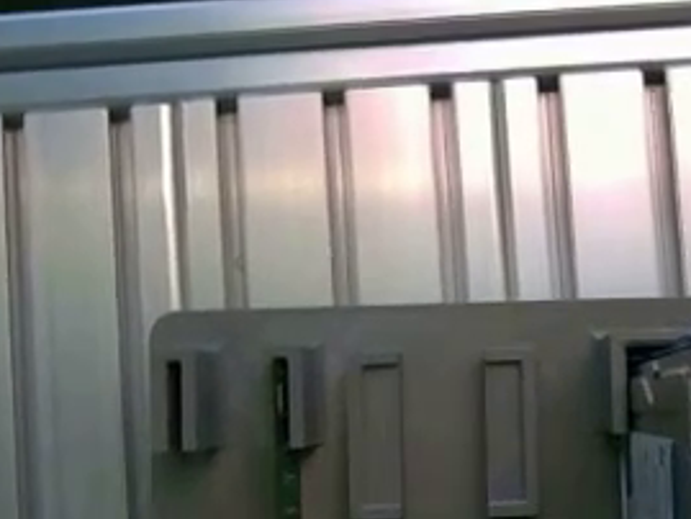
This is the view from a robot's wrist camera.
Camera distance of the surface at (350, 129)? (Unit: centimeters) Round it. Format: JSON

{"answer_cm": 39}

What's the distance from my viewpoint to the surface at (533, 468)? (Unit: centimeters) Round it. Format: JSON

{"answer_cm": 34}

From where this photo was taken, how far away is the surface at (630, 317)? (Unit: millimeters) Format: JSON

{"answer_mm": 354}

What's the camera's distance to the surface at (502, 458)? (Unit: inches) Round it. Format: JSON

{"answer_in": 14}

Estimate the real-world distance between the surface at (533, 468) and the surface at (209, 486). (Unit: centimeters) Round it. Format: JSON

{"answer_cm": 11}

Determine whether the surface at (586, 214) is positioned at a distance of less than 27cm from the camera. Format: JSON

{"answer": false}

